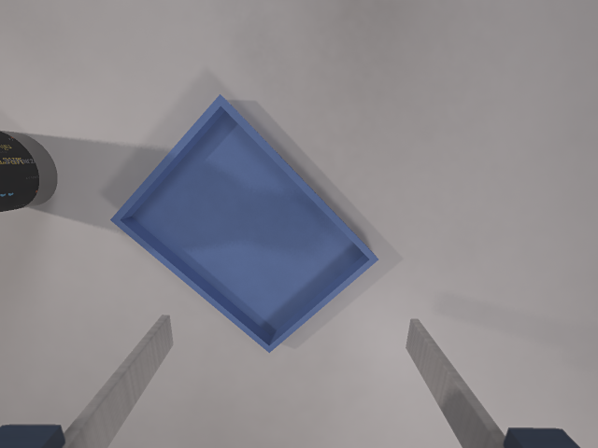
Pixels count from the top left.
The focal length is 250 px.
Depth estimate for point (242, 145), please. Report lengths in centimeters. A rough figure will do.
about 20 centimeters
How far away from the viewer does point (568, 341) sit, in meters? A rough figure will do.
about 0.25 meters
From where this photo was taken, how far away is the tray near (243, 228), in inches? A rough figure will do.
about 8 inches
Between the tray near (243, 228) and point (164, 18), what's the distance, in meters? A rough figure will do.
about 0.16 meters
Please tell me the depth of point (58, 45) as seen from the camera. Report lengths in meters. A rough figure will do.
about 0.18 meters
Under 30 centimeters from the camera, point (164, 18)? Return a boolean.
true
